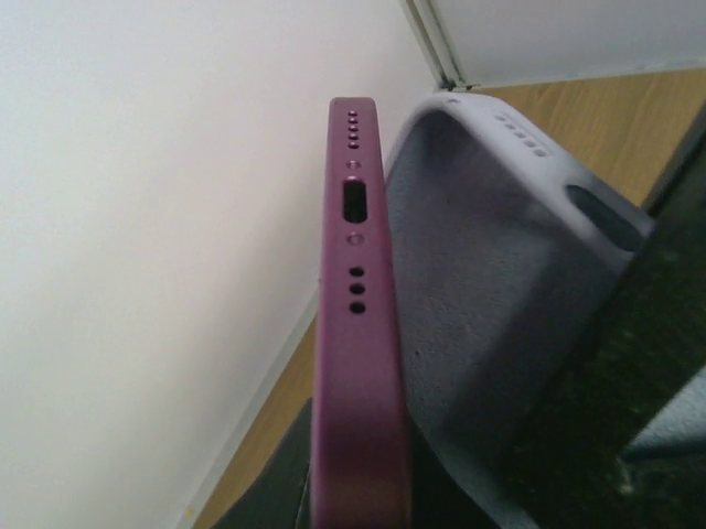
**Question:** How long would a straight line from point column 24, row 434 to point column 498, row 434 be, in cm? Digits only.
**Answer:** 39.5

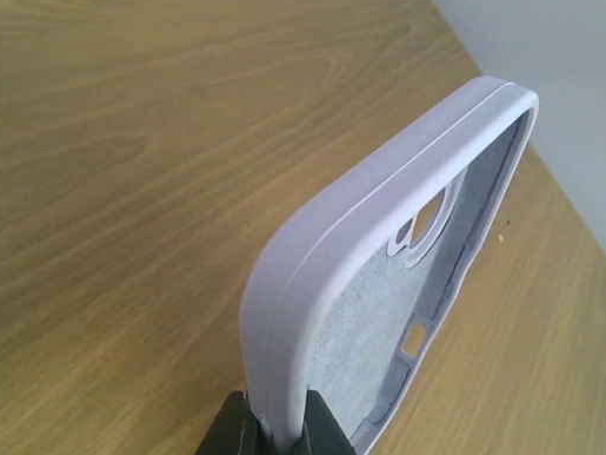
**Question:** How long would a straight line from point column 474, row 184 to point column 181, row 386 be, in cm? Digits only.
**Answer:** 12.0

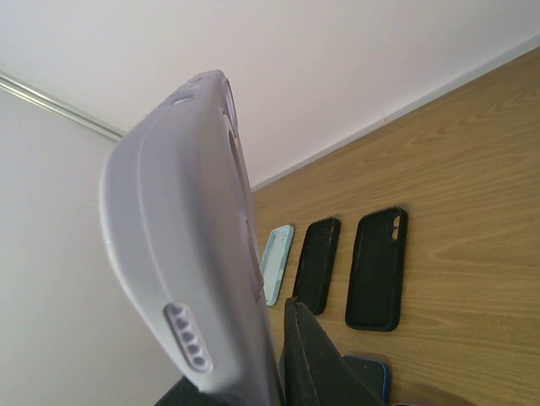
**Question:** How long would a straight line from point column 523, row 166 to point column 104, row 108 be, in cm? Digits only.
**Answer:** 82.3

